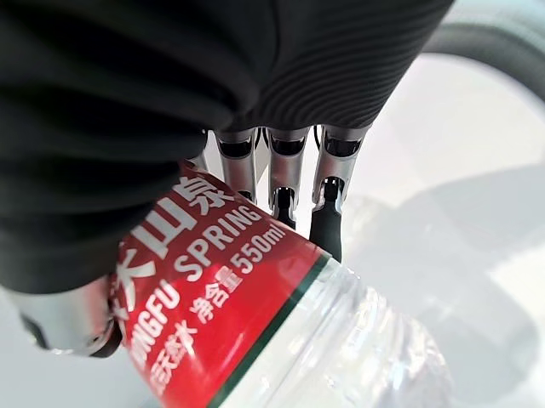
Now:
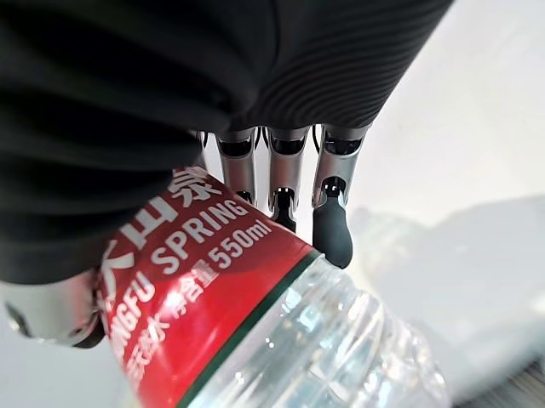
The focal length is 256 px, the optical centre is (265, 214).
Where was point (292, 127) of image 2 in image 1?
on the gripper
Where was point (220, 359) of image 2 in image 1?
moved
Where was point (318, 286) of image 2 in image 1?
moved
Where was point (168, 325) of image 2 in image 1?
moved
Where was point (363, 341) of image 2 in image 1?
moved
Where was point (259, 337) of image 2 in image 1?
moved
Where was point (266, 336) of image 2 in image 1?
moved
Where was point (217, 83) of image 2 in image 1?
on the gripper
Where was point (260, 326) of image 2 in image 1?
moved
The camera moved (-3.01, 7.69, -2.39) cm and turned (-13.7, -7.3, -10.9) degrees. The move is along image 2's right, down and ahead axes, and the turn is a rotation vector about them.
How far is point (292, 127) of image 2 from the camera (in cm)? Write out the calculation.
Same point in image 1: it moves with the camera, so can't triangulate
Estimated depth ≈ 8.1 cm
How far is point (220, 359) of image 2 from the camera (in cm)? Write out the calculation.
Same point in image 1: it moved, so can't triangulate
Estimated depth ≈ 6.2 cm
